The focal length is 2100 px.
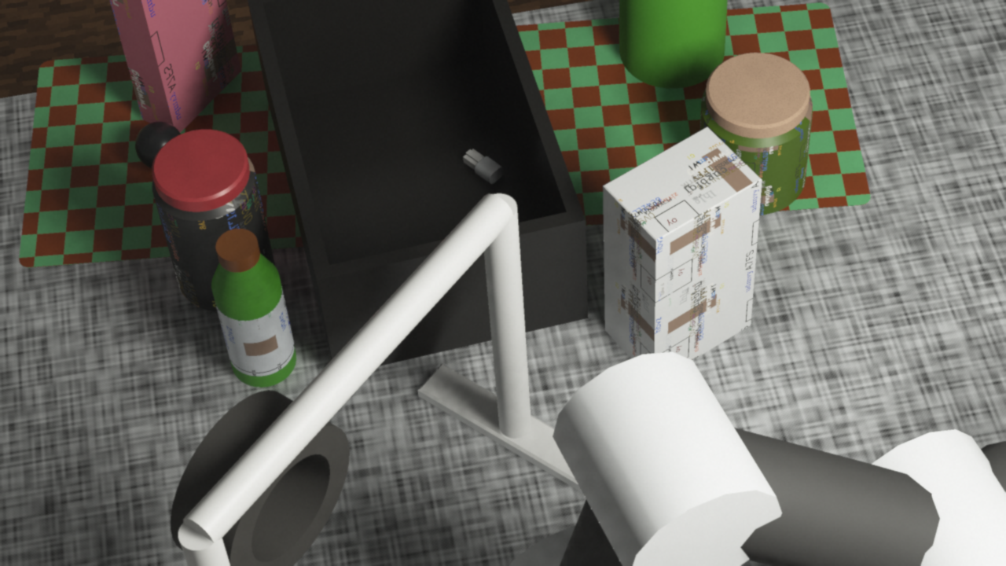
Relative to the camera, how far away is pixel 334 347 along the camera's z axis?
1.572m

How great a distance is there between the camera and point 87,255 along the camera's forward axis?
1685 millimetres

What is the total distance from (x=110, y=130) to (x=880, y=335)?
663 millimetres

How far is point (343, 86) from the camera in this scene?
177.7cm

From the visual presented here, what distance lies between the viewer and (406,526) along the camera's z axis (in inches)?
59.71

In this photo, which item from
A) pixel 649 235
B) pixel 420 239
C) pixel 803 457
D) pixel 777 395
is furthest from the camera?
pixel 420 239

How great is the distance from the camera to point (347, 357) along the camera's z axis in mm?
1271

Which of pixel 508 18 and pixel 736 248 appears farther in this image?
pixel 508 18

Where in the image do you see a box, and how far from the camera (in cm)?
(681, 249), 147.2 cm

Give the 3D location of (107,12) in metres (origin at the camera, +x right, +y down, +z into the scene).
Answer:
(-0.562, -0.385, 2.977)

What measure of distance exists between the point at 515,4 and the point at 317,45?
124.4cm

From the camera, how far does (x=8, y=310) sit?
165.5 cm

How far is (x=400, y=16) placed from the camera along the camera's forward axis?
5.674 ft

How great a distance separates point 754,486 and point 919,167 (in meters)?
0.605

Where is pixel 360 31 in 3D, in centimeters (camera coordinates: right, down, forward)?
(-11.8, -20.8, 173.1)

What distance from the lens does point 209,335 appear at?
163.0cm

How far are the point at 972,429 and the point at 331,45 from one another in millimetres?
606

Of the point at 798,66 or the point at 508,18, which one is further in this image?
the point at 798,66
